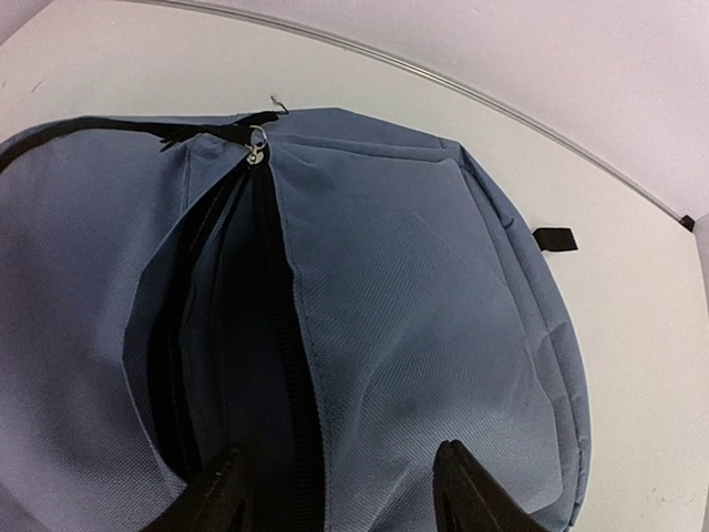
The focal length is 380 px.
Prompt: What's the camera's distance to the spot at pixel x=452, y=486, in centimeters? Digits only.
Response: 8.0

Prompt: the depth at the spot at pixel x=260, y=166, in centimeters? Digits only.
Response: 20.8

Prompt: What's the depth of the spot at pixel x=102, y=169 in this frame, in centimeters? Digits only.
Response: 19.4

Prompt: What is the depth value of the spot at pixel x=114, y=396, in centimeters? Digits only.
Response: 14.4

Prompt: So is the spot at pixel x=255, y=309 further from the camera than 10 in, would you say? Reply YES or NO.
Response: NO

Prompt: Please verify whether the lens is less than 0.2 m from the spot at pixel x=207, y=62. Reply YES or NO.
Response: NO

